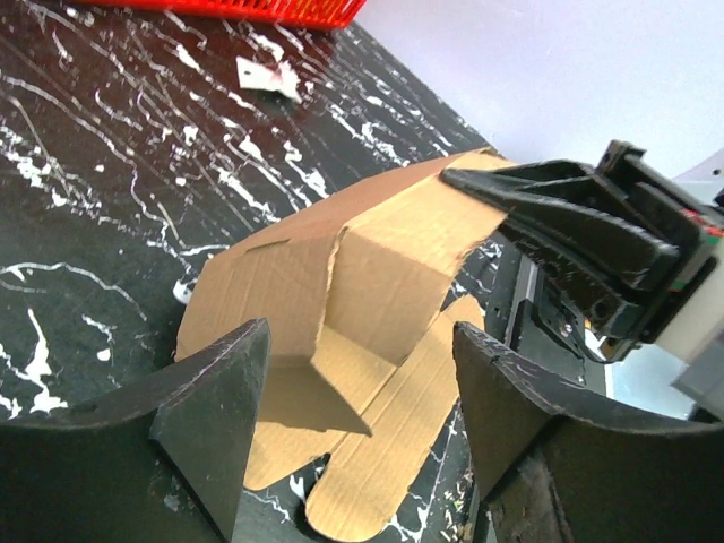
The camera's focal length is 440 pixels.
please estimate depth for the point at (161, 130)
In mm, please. Approx. 318 mm
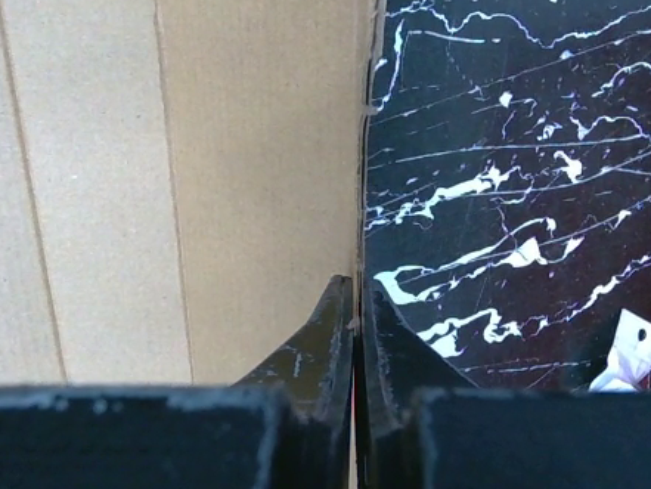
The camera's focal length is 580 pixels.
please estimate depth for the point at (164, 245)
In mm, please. Approx. 218 mm
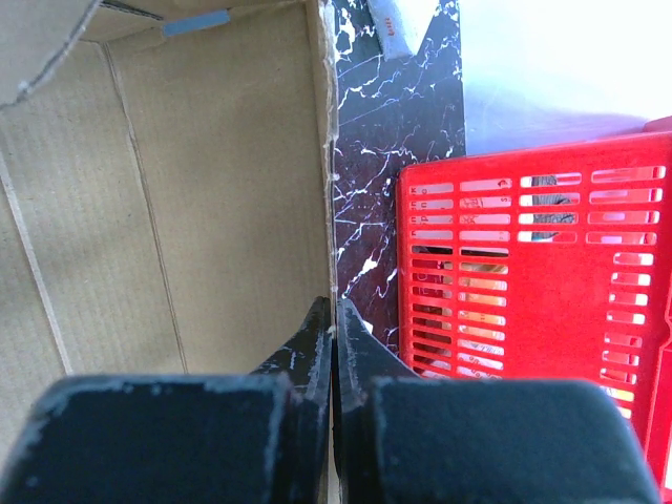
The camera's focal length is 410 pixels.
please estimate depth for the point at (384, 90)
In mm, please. Approx. 371 mm
